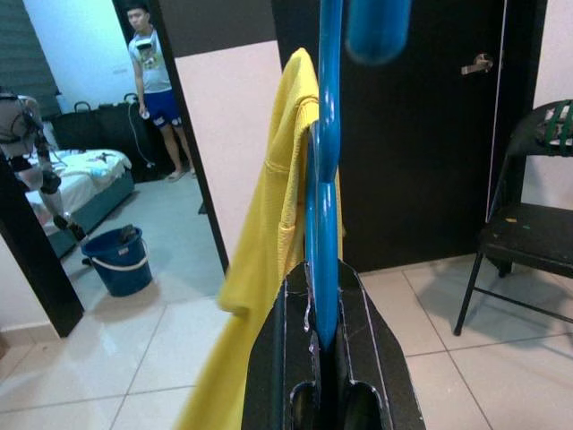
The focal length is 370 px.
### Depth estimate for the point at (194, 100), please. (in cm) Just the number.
104.4

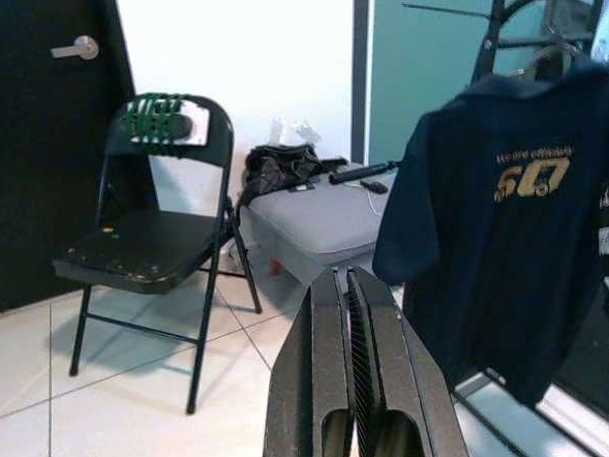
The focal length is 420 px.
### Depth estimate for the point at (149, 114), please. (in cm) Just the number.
102.8

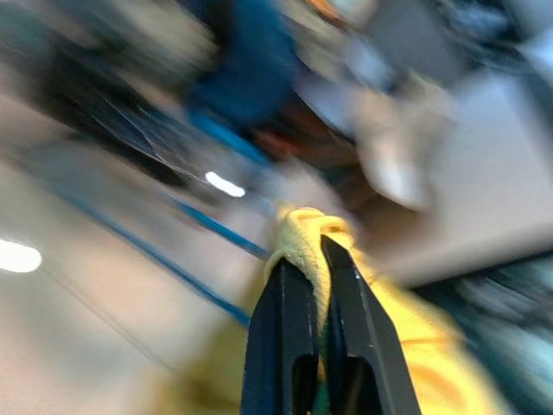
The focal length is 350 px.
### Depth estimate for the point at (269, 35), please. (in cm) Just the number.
77.0

